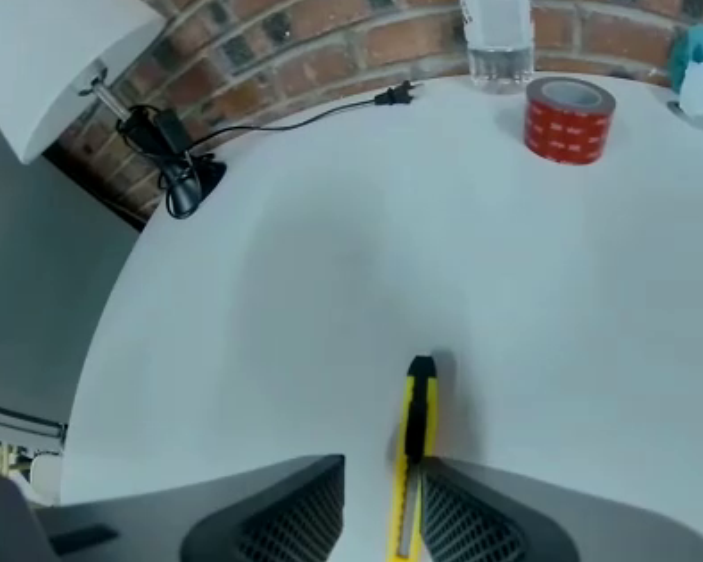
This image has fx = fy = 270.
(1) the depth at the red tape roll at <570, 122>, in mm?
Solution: 127
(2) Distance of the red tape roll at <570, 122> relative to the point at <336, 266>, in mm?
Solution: 180
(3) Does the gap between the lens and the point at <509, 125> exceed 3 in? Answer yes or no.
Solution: yes
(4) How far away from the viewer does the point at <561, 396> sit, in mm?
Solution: 93
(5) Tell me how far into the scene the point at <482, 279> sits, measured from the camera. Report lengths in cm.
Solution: 14.0
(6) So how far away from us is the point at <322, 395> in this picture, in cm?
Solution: 14.5
